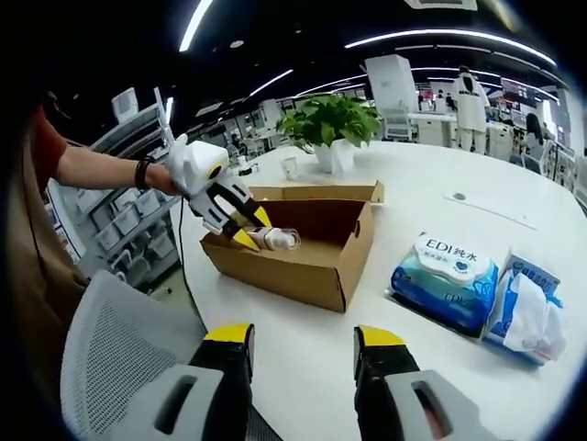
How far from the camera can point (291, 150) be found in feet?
4.733

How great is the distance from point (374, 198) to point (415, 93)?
18.275 ft

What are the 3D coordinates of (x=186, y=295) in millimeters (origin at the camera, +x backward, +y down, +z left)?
(-1493, 540, 1082)

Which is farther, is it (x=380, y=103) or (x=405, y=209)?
(x=380, y=103)

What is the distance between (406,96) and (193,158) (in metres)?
5.440

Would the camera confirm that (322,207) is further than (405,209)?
No

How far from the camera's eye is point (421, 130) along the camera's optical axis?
2.292 metres

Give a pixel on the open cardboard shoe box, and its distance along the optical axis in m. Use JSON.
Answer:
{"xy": [317, 249], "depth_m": 0.371}

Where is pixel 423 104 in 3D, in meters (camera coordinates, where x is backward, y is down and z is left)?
(-3.538, -3.547, -3.193)

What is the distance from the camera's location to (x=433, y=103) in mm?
3339

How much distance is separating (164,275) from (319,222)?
7.571ft

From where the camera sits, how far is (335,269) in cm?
19.9

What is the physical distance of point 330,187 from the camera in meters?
0.481

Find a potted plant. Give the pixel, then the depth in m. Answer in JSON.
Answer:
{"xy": [333, 124], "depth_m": 0.571}

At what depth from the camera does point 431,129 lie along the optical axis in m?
2.146

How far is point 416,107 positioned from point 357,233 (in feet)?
18.383

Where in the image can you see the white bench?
(477,197)

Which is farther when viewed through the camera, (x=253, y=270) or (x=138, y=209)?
(x=138, y=209)

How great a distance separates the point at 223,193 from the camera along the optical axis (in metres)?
0.282

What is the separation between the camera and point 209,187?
0.261 meters

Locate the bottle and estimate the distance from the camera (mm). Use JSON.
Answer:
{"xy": [275, 239], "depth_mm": 264}
